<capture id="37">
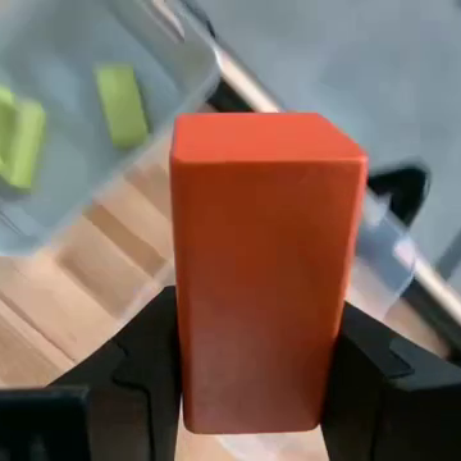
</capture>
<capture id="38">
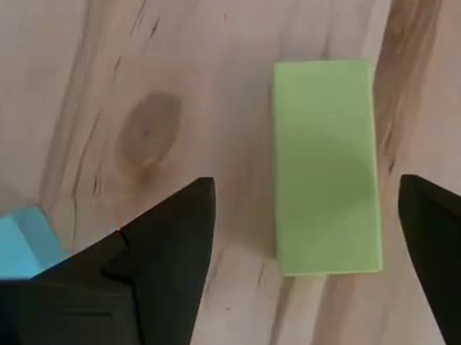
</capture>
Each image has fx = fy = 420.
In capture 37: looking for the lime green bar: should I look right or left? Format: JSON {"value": "left"}
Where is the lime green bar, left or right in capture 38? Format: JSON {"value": "right"}
